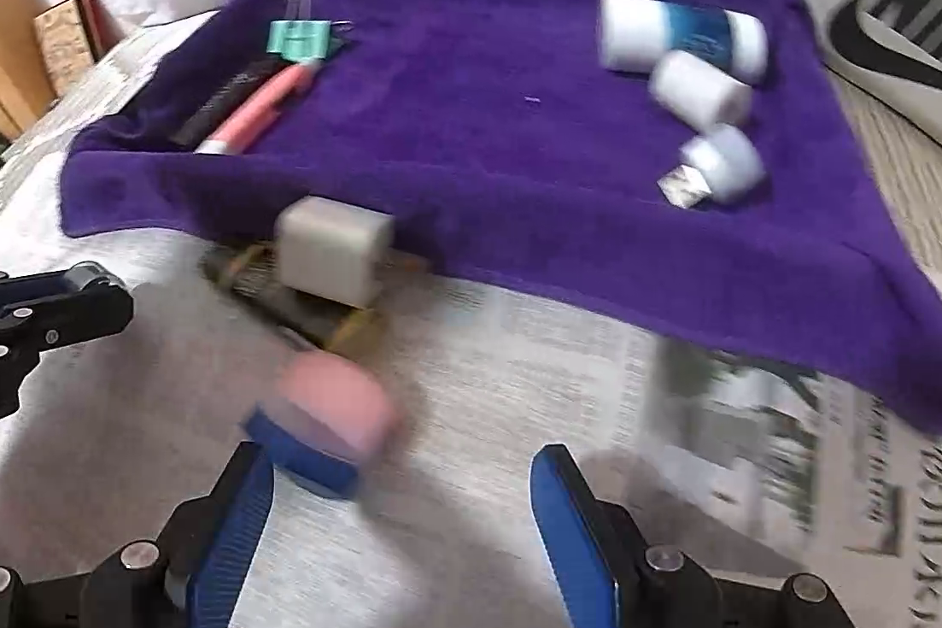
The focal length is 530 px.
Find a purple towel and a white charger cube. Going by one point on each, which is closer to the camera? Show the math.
Purple towel: at (469, 114), depth ≈ 21.4 cm
White charger cube: at (331, 245), depth ≈ 15.4 cm
Depths: 15.4 < 21.4
Answer: white charger cube
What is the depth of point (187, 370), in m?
0.178
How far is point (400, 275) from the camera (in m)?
0.178
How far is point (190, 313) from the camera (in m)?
0.192
